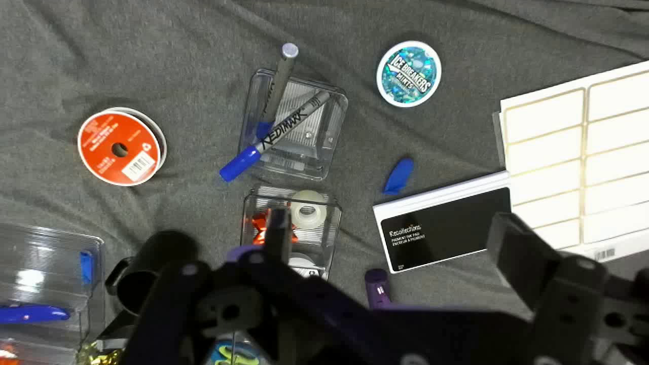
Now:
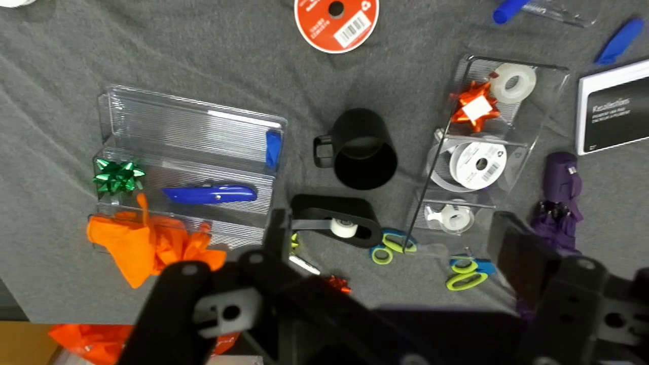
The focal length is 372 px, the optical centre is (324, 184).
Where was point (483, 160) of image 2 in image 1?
hidden
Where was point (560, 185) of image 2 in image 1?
[376, 303]
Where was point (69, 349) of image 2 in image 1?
out of view
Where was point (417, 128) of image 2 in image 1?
[233, 247]
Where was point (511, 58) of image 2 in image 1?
[304, 188]
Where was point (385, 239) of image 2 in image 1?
[224, 352]
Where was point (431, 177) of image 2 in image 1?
hidden
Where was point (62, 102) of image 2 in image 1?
out of view
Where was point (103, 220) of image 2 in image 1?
out of view
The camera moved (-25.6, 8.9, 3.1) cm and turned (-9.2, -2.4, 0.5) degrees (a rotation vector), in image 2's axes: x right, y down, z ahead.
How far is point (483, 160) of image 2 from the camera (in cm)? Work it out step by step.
Same point in image 1: hidden, so can't triangulate
Depth by eye ≈ 57.2 cm
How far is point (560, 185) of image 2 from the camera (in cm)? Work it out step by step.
Same point in image 1: (376, 303)
Lens distortion: small
Without the rotation = (376, 303) rotated by (9.2, 2.4, -0.5) degrees = (391, 240)
Parallax in x = 391 - 560 = -169 px
Pixels from centre = 391 - 324 = 67 px
Depth = (focal length · move right - pixels from centre · move ahead) / parallax = (372 · (-25.6) - 67 · 3.1) / (-169) = (-9523.2 - 207.7) / (-169) = -9730.9 / (-169) = 57.6 cm
